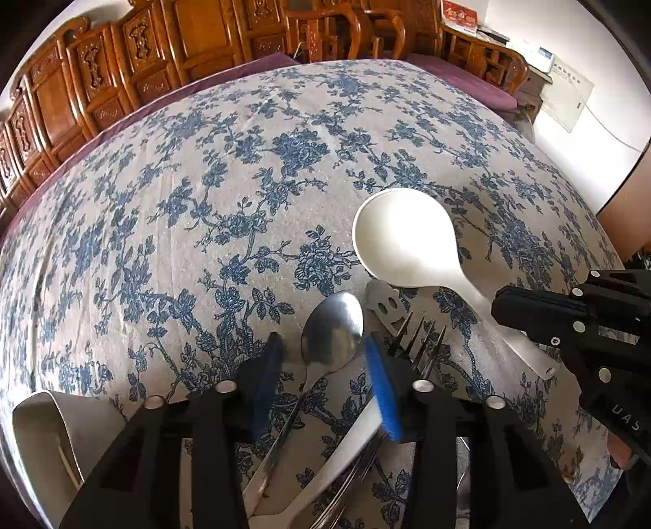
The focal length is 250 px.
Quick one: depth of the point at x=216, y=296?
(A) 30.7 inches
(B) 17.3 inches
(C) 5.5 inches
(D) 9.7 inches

C

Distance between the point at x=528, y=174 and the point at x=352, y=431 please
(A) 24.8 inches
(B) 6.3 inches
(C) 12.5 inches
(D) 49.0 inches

C

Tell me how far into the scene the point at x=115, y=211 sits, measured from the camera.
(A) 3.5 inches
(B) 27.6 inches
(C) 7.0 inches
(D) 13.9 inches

C

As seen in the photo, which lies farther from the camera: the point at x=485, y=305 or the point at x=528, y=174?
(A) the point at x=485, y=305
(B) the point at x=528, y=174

B

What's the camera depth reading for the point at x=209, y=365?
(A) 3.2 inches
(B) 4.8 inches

B

